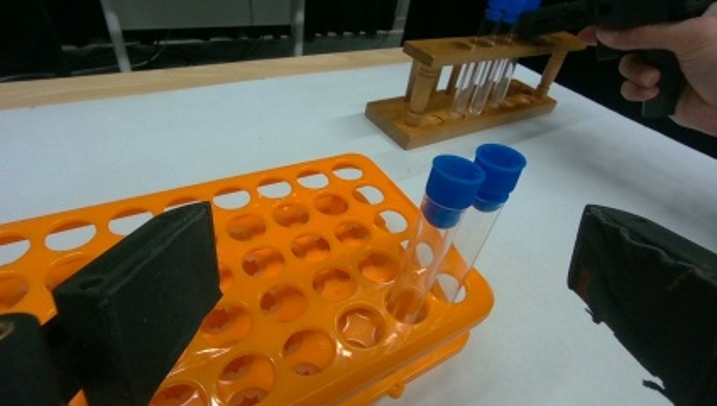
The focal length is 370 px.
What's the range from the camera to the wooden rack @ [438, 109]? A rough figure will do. 37 cm.
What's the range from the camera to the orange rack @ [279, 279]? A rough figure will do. 15 cm.
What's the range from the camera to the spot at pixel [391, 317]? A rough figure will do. 15 cm.
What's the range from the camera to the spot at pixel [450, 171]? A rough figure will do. 11 cm.
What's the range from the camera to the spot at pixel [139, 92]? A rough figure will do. 38 cm.
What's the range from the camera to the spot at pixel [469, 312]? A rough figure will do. 16 cm.
